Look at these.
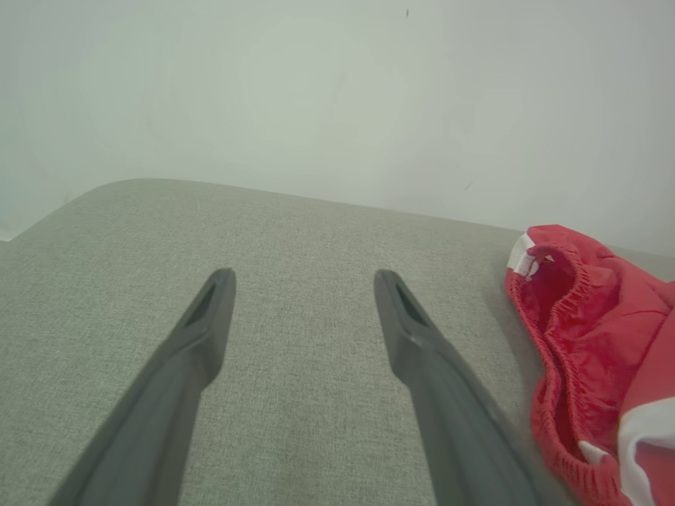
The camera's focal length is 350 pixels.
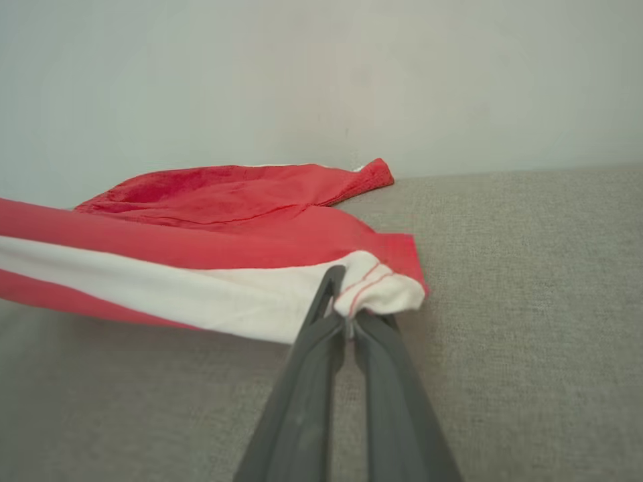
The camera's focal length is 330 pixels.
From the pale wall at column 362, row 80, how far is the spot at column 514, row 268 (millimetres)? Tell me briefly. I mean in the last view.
I'd say 338 mm.
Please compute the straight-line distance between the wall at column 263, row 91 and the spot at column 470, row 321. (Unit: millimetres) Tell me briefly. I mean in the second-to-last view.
Approximately 486 mm.
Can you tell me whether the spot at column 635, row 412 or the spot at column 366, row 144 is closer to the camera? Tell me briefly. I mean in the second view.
That's the spot at column 635, row 412.
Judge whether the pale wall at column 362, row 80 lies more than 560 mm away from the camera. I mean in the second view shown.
no
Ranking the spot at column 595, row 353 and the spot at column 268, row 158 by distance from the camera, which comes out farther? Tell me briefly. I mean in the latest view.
The spot at column 268, row 158 is farther.
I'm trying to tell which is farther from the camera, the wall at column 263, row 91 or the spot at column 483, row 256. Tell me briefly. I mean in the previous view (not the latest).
The wall at column 263, row 91.
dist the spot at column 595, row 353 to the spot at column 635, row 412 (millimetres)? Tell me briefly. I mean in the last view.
Approximately 27 mm.
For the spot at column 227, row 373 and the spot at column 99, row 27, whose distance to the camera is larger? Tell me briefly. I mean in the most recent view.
Looks like the spot at column 99, row 27.
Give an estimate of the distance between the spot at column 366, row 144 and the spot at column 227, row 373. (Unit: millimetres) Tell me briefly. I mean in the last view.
It's about 378 mm.
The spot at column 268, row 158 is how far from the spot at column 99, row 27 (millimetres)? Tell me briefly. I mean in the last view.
Around 289 mm.
